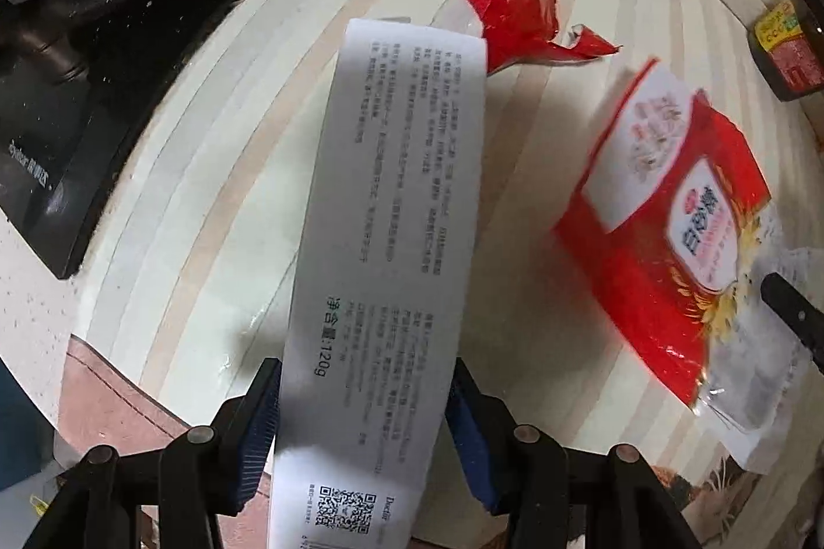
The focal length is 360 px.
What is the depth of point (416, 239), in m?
0.095
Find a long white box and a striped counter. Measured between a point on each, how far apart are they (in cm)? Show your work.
Long white box: pixel (393, 201), depth ~ 9.6 cm
Striped counter: pixel (219, 201), depth ~ 13.6 cm
Offset in the image plane ~ 6.7 cm
Depth offset = 13.6 - 9.6 = 4.0 cm
Total distance = sqrt(offset in the image plane**2 + depth offset**2) = sqrt(6.7**2 + 4.0**2) = 7.8 cm
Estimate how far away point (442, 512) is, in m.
0.130
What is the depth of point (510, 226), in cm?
13.1
